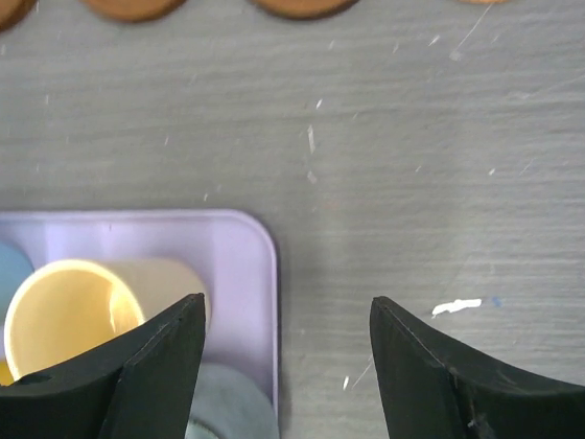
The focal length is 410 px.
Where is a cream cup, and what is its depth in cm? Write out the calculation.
Pixel: (75, 303)
Edges: (4, 330), (194, 272)
Size in pixels = sqrt((194 - 4)**2 + (330 - 272)**2) = 199 px
Physical size ~ 11.6 cm
Distance from the camera = focal length * physical size / size in pixels = 410 * 11.6 / 199 = 23.9 cm
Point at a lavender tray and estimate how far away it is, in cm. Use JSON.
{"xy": [227, 246], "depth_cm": 29.1}
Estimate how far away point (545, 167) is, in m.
0.264
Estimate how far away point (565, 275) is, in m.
0.264
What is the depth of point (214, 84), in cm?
29.2
